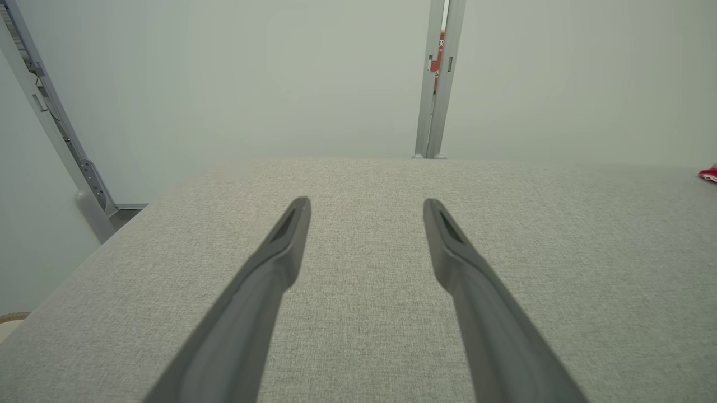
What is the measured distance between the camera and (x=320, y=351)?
0.192 meters

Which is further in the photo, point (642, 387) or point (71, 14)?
point (71, 14)

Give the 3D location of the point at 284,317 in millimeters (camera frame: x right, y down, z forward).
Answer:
(-58, 98, 213)

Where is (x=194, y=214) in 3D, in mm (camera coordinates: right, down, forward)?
(-200, 27, 332)

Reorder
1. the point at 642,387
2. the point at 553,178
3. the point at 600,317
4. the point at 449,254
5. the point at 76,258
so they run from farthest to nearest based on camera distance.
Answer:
the point at 76,258 → the point at 553,178 → the point at 600,317 → the point at 642,387 → the point at 449,254

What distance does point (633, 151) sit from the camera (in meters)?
0.785

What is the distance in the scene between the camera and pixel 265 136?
2.512 ft

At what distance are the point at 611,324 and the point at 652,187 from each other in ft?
1.031

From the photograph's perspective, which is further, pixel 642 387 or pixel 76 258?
pixel 76 258

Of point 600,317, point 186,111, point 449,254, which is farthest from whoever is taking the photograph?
point 186,111

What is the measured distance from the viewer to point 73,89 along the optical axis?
68.4cm

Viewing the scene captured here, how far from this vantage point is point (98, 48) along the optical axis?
0.640 m

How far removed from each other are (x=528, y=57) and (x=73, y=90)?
1173mm

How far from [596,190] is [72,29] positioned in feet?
3.661

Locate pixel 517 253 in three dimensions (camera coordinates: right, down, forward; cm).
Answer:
(15.3, 6.0, 26.3)

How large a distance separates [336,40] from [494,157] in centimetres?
54.1

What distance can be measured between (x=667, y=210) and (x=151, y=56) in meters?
1.020

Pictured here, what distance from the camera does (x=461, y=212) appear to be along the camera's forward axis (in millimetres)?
319

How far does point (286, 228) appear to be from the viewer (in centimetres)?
9.1

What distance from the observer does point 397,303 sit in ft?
0.724

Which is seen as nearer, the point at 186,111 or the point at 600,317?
the point at 600,317

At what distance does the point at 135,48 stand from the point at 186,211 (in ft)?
1.921

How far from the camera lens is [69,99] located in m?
0.697
